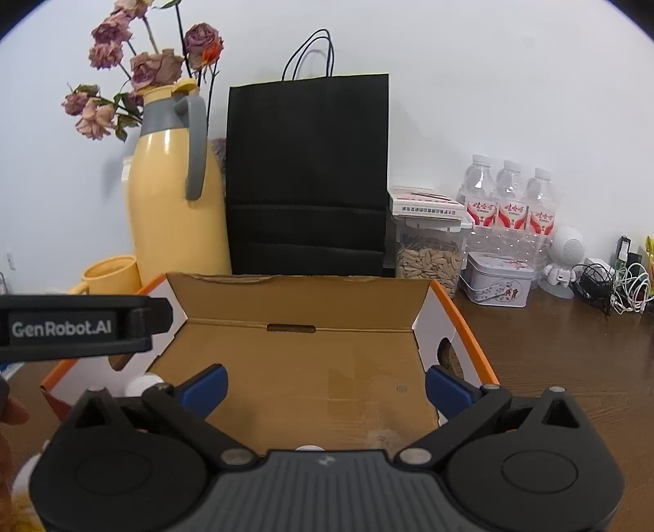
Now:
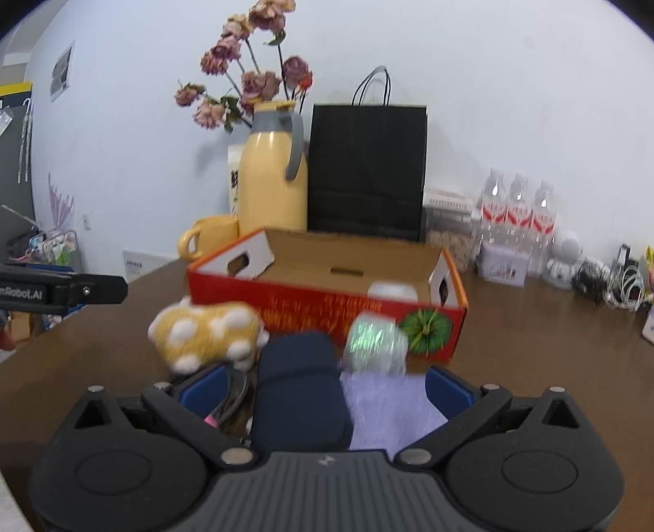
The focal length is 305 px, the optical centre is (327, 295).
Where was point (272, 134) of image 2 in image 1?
[168, 133]
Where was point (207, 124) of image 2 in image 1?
[91, 133]
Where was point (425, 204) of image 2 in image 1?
[396, 212]
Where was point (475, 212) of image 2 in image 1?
[466, 219]
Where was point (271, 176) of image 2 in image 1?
[169, 195]
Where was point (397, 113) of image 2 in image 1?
[346, 86]
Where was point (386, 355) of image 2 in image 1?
out of view
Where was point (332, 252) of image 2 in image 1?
[266, 301]
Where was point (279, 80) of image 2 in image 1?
[180, 59]
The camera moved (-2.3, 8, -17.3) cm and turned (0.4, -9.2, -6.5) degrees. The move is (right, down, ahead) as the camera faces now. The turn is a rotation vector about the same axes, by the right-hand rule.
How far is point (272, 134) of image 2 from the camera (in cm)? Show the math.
Match in image 1: (168, 133)
Lens distortion: too large to triangulate
Depth by eye ~ 50.0 cm
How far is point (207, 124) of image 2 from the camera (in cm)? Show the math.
Match in image 1: (91, 133)
Lens distortion: too large to triangulate
Depth by eye ~ 54.6 cm
